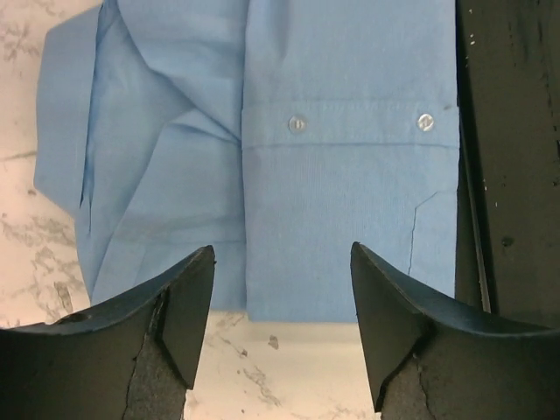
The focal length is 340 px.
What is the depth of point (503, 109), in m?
0.270
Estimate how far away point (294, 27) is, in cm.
22.7
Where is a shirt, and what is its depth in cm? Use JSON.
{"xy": [276, 133], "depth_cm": 23.2}
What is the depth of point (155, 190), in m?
0.256
